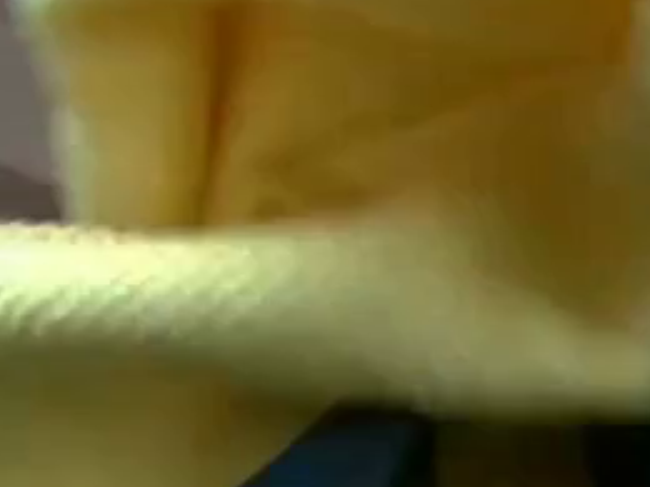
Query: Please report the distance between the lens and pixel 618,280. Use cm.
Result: 8.2 cm
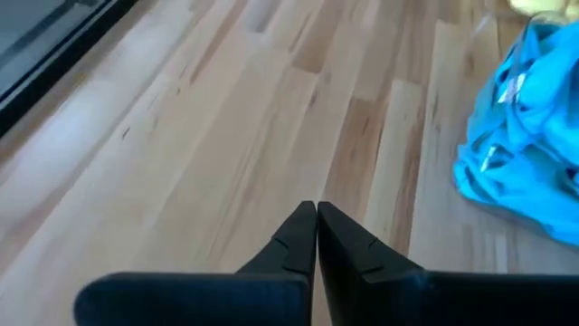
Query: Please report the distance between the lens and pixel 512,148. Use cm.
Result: 22.7 cm
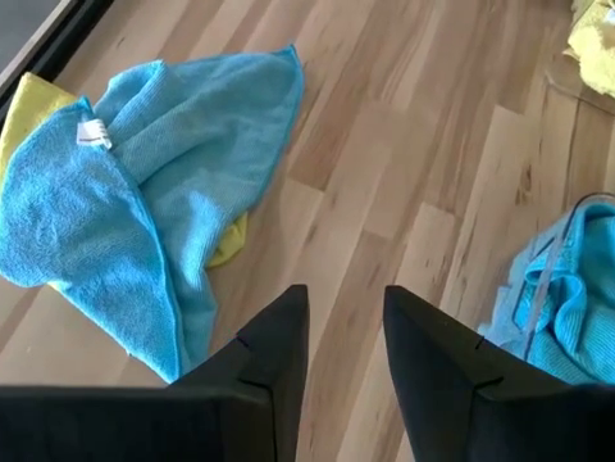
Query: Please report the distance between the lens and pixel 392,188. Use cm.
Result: 39.5 cm
